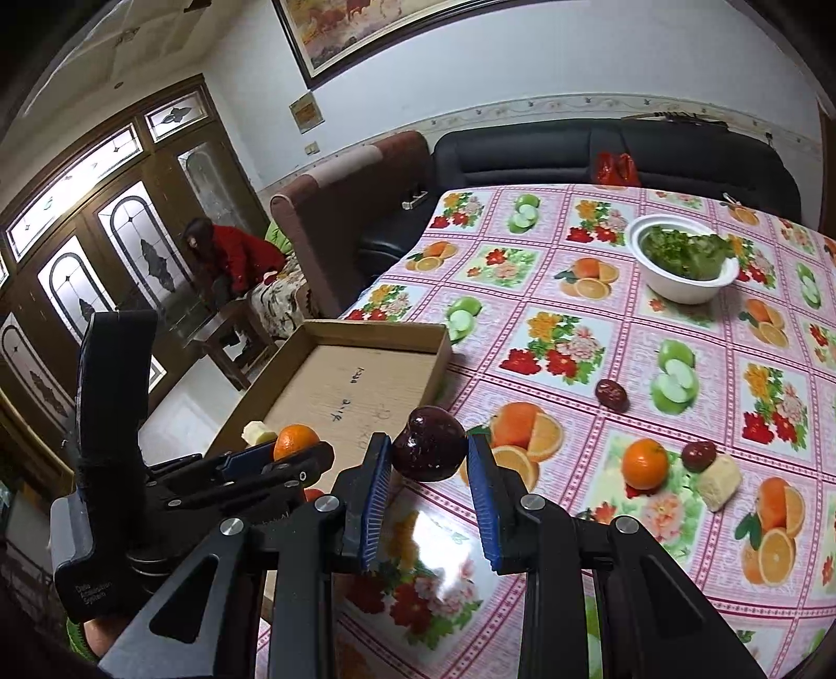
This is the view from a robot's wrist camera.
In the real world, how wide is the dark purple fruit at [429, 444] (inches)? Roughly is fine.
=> It's about 1 in across.
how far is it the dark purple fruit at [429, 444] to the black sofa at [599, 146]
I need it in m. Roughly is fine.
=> The distance is about 1.46 m.
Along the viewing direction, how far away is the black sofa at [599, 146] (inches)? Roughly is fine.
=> 39 in from the camera.
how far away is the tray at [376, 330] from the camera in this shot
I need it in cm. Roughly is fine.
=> About 36 cm from the camera.
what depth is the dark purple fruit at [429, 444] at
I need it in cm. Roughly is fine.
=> 12 cm.
